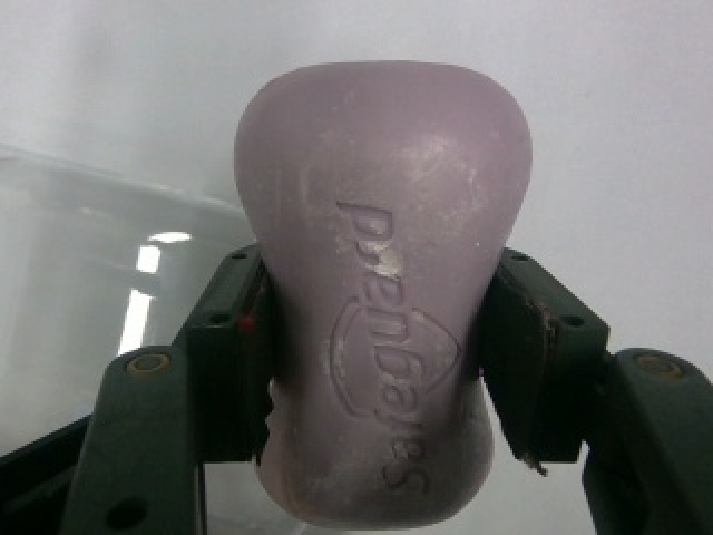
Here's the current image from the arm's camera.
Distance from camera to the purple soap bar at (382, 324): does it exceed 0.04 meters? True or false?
true
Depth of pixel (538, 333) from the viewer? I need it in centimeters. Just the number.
7.4
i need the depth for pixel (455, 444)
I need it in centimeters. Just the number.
8.4
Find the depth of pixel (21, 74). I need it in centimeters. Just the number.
14.1
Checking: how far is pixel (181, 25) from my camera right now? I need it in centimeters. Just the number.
14.2
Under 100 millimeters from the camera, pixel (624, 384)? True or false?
true
